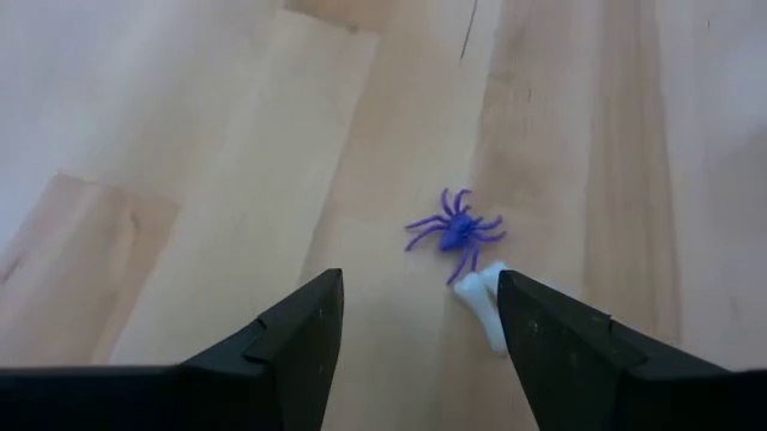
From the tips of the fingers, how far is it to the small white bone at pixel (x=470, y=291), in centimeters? around 2.1 cm
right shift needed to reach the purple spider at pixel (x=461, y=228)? yes
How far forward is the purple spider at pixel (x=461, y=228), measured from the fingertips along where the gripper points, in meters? around 0.024 m
